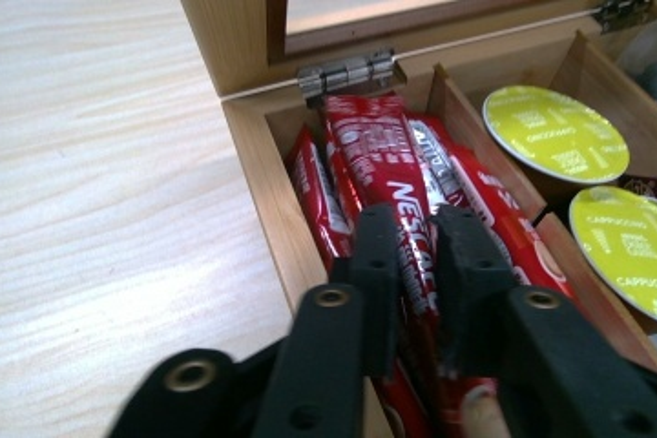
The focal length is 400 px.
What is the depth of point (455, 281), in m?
0.076
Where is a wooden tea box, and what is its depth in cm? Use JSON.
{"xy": [477, 46], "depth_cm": 15.7}
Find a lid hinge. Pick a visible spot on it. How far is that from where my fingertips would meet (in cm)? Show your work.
Where the fingertips would meet: at (415, 245), depth ≈ 11.4 cm
Lid hinge: at (325, 77), depth ≈ 13.7 cm
Forward = object depth − fingertip depth = 13.7 − 11.4 = 2.3 cm
Right of the fingertips ≈ -2.9 cm
Down from the fingertips ≈ -5.7 cm
Distance = √(forward² + right² + down²) = √(2.3² + (-2.9)² + (-5.7)²) = 6.8 cm
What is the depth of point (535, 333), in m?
0.061
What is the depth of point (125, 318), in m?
0.169
